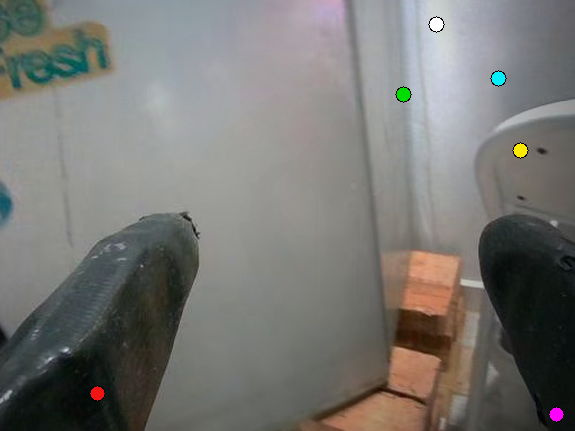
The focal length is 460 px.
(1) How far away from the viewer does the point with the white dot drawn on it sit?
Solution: 82.9 centimetres
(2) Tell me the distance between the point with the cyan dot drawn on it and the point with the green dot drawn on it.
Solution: 20.6 centimetres
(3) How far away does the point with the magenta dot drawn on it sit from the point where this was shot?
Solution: 7.4 centimetres
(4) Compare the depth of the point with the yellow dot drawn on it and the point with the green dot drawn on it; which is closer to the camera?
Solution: the point with the yellow dot drawn on it
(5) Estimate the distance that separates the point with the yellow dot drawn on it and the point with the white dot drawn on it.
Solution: 51.4 centimetres
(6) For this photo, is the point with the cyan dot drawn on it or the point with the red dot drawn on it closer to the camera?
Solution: the point with the red dot drawn on it
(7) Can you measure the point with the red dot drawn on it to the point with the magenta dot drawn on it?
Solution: 7.2 centimetres
